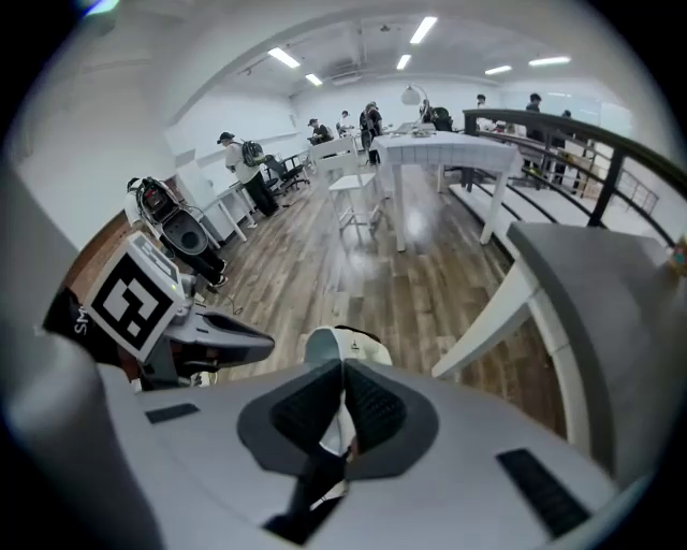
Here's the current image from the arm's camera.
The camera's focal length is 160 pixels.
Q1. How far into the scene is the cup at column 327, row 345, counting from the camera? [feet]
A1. 0.4

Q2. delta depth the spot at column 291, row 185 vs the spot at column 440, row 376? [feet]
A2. 9.6

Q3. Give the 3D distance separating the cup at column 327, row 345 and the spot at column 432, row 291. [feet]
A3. 3.2

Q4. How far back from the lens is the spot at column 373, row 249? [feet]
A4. 4.3

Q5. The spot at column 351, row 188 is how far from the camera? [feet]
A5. 4.3

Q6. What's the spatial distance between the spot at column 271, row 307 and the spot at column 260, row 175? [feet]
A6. 7.8

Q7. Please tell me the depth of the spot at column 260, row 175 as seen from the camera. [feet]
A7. 7.5

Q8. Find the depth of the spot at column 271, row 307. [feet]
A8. 3.9

